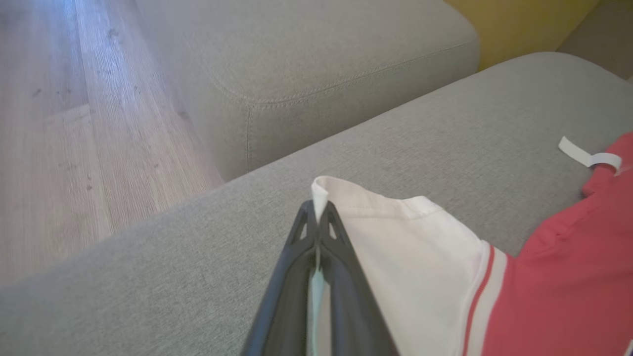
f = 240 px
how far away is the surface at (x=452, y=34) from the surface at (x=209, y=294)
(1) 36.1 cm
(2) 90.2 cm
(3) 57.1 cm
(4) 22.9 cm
3
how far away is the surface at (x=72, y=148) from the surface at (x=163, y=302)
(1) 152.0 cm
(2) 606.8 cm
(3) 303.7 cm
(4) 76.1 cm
4
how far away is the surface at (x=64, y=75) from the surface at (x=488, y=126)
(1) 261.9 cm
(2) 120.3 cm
2
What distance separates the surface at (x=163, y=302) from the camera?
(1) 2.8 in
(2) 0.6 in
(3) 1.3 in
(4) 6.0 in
4
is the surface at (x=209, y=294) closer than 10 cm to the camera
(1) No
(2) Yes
1
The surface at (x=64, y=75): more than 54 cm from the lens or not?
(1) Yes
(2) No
1
